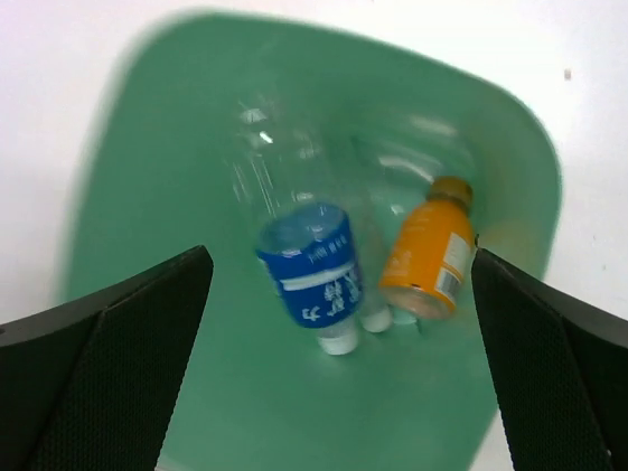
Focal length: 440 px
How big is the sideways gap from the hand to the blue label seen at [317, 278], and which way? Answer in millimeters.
From here, 23 millimeters left.

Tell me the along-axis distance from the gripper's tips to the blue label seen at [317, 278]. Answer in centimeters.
Around 7.3 centimeters forward.

